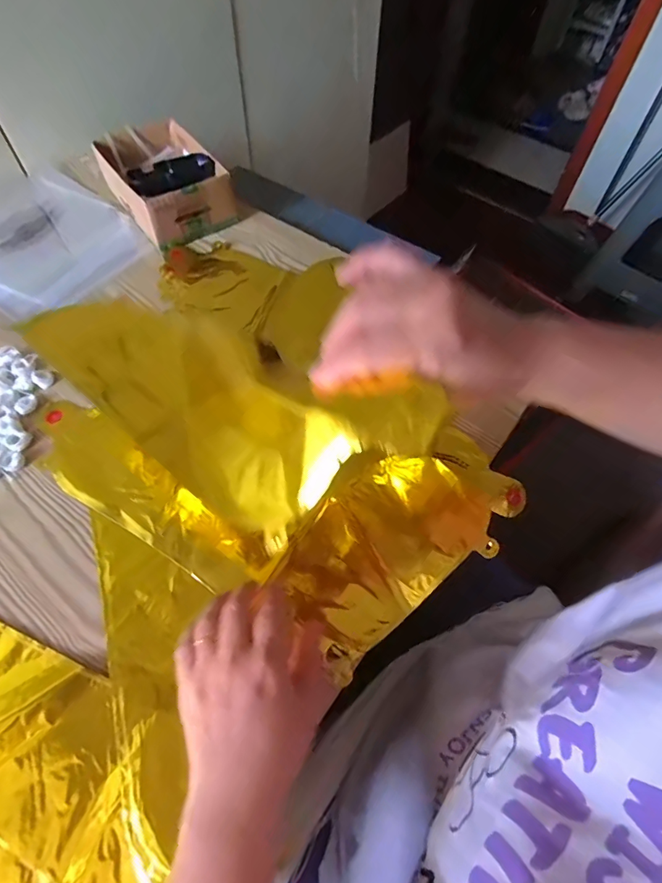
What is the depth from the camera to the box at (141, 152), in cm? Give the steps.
Edges: (143, 126), (190, 242)
Physical span across the view ≈ 17.8 cm
Apparent span = sqrt((190 - 143)^2 + (242 - 126)^2) = 125 px
Focal length ≈ 440 px
Depth = focal length * physical span / apparent span = 440 * 17.8 / 125 = 62.7 cm
